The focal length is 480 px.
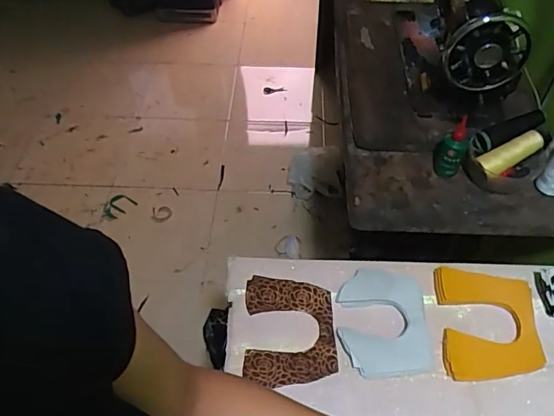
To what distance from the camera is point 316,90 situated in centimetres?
219.8

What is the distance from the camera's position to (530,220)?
0.804 metres

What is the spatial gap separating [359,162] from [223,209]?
1.024 meters

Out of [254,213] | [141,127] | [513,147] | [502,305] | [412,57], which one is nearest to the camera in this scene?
[502,305]

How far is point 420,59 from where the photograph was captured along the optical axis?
109.5 cm

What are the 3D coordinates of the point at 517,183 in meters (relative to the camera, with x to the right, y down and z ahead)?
(0.411, -0.042, 0.828)

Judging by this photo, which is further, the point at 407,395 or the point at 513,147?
the point at 513,147

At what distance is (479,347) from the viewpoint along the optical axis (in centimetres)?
64.9

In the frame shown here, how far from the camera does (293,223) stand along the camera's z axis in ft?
5.782

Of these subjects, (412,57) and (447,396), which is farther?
(412,57)

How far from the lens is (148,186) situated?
1.950m

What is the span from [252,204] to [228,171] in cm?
21.6

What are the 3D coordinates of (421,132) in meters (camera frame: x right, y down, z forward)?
(0.268, -0.140, 0.896)

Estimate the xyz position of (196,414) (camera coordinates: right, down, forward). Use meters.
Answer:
(-0.063, 0.162, 0.378)

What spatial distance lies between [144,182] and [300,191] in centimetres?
64.3

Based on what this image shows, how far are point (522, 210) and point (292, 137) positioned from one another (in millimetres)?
1441

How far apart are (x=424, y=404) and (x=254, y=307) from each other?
255mm

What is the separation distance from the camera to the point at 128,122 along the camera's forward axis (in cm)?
217.3

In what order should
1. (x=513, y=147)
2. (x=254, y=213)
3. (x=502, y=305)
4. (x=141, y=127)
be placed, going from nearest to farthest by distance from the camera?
(x=502, y=305) < (x=513, y=147) < (x=254, y=213) < (x=141, y=127)

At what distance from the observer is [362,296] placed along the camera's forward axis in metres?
0.689

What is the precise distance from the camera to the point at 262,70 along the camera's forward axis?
241.1 cm

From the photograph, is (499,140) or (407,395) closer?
(407,395)

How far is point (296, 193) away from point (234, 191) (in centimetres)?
24.5
